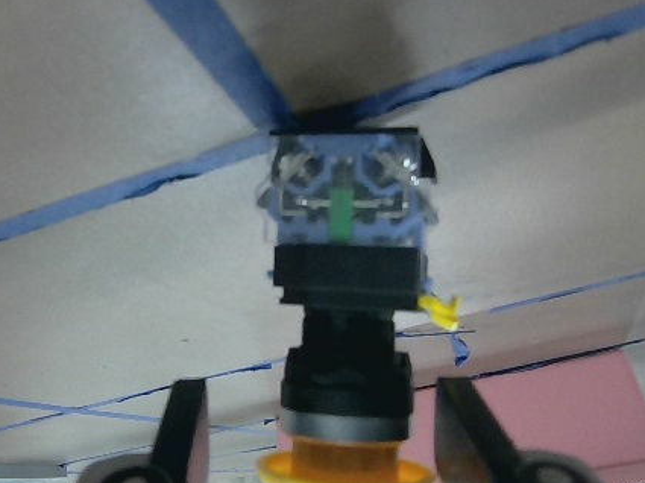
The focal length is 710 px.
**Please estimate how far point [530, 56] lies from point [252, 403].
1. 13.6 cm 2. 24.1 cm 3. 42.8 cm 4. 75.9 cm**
3. 42.8 cm

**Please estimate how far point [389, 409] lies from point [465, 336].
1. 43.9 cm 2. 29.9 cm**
2. 29.9 cm

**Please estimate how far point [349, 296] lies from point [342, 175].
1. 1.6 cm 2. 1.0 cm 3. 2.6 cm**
3. 2.6 cm

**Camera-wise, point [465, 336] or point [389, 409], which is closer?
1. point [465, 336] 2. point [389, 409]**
2. point [389, 409]

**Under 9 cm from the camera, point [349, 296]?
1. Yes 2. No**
2. No

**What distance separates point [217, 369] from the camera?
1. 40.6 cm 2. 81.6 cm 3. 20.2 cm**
1. 40.6 cm

